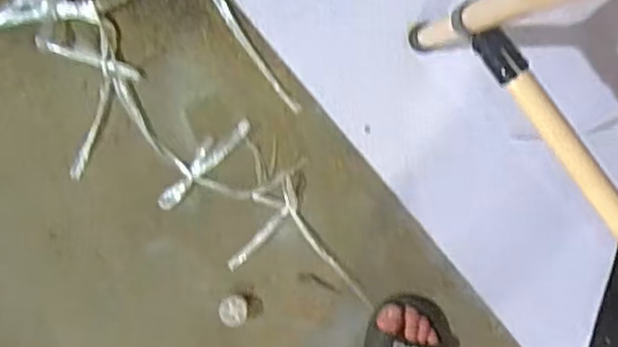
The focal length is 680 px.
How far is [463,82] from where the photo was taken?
0.86 m

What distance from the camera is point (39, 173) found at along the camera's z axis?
2.920 ft

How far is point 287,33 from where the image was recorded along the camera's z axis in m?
0.84

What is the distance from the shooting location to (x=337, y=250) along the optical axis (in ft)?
3.04

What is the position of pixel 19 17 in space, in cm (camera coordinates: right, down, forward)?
(-34.8, -19.0, 85.0)

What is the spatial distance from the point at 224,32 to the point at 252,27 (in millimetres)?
41

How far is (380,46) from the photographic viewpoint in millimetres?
852

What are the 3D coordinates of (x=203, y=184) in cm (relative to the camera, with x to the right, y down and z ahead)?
(-13.5, 1.4, 89.7)

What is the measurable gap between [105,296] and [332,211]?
314 millimetres

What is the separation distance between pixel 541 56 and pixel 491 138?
0.399ft

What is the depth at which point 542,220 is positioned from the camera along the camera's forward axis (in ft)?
2.87

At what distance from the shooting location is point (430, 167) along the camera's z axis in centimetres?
87.5

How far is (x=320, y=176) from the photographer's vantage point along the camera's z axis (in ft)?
2.97

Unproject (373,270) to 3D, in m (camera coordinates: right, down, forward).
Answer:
(0.091, 0.131, 0.930)

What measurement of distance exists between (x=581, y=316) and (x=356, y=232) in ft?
1.05

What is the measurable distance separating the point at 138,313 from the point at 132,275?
53 millimetres

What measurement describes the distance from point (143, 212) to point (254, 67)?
0.769 ft

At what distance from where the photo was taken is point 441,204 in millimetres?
880
